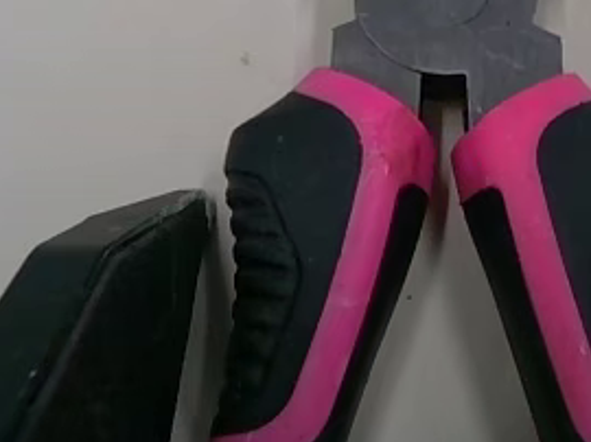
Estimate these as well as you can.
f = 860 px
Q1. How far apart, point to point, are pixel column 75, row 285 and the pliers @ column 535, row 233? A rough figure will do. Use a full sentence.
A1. Measured in 3D, the distance from pixel column 75, row 285 to the pliers @ column 535, row 233 is 42 millimeters.

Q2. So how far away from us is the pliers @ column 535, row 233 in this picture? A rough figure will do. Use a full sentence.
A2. The distance from the camera to the pliers @ column 535, row 233 is 83 millimeters.

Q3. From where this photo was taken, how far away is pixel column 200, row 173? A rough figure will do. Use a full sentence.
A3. The distance from the camera to pixel column 200, row 173 is 109 millimeters.

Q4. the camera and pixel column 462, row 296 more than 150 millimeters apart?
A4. no

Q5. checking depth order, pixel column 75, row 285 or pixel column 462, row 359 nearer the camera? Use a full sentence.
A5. In the comparison between pixel column 75, row 285 and pixel column 462, row 359, the closer to the camera is pixel column 75, row 285.

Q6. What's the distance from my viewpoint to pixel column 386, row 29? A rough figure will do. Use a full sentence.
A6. From the lens, pixel column 386, row 29 is about 99 millimeters away.

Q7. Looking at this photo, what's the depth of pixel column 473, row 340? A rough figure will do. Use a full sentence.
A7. Pixel column 473, row 340 sits 101 millimeters from the camera.

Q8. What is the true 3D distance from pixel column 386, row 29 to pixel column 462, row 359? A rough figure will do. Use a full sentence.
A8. The distance separating pixel column 386, row 29 and pixel column 462, row 359 is roughly 39 millimeters.

